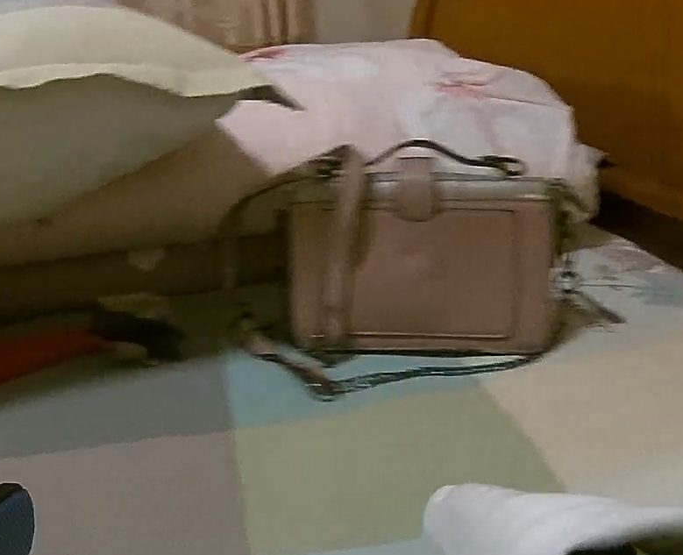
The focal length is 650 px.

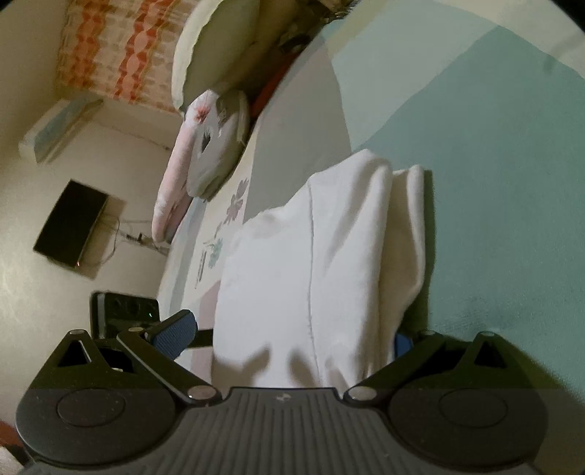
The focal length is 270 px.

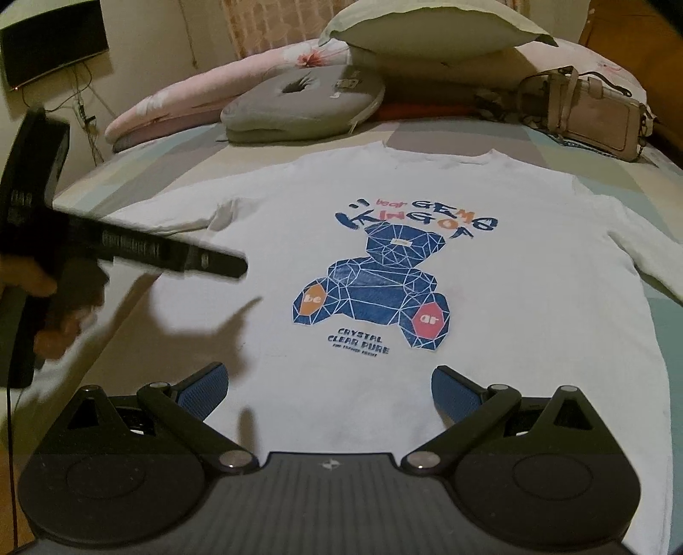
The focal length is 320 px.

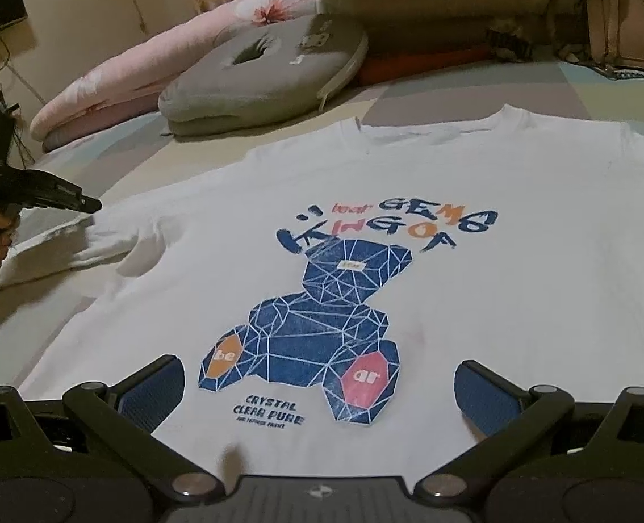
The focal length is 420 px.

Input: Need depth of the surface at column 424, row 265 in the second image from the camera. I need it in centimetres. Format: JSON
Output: {"value_cm": 12.7}
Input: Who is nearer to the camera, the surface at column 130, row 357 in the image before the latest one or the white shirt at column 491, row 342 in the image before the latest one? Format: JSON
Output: {"value": "white shirt at column 491, row 342 in the image before the latest one"}
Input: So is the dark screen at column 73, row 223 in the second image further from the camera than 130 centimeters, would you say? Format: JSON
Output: {"value": true}
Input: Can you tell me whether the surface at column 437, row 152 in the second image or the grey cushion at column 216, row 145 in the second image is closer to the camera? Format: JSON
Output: {"value": "surface at column 437, row 152 in the second image"}
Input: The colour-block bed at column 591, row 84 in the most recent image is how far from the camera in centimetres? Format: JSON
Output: {"value_cm": 40.1}
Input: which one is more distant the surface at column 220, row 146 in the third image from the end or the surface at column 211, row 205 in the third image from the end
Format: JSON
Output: {"value": "surface at column 211, row 205 in the third image from the end"}
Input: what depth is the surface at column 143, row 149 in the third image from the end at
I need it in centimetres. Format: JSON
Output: {"value_cm": 246.4}
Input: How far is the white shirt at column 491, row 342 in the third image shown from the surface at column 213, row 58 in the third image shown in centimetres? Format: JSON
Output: {"value_cm": 307.1}
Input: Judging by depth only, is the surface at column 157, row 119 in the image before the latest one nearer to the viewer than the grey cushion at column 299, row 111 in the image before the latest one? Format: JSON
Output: {"value": false}
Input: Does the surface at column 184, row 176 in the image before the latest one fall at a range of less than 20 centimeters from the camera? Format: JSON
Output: {"value": false}
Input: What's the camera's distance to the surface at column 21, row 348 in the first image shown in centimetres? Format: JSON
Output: {"value_cm": 52.5}
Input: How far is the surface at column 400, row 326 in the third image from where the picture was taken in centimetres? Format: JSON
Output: {"value_cm": 19.3}
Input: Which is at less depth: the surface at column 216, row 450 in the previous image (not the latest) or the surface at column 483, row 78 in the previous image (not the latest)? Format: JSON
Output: {"value": "surface at column 216, row 450 in the previous image (not the latest)"}
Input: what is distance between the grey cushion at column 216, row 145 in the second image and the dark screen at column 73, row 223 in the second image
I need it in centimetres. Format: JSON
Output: {"value_cm": 185.1}
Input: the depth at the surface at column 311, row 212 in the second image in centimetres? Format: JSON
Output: {"value_cm": 18.4}
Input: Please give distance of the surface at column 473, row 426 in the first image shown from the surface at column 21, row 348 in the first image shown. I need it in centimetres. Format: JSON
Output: {"value_cm": 38.7}
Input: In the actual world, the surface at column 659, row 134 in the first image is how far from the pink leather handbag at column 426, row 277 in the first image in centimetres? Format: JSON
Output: {"value_cm": 42.2}
